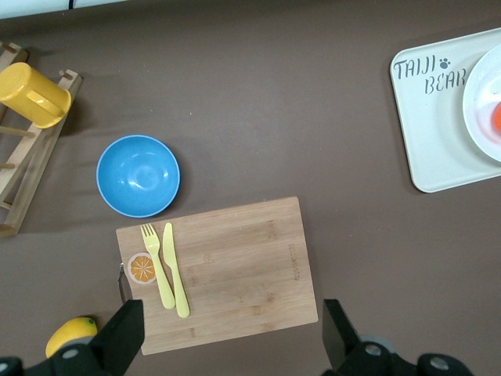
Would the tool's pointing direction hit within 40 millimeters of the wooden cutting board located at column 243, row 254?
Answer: no
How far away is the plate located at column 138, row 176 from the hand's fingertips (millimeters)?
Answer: ~424 millimeters
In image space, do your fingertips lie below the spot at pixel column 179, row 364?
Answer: no
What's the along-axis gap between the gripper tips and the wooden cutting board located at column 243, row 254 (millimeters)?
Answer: ~375 millimeters
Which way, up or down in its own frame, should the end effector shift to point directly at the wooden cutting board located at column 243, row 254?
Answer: down
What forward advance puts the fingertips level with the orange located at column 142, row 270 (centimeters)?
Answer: ~36.3 centimeters
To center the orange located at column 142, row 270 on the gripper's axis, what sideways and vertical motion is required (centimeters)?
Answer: left 18.7 centimeters and down 11.0 centimeters
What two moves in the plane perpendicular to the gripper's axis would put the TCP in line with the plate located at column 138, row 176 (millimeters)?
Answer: left 192 millimeters and up 56 millimeters
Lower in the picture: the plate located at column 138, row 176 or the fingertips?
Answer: the fingertips
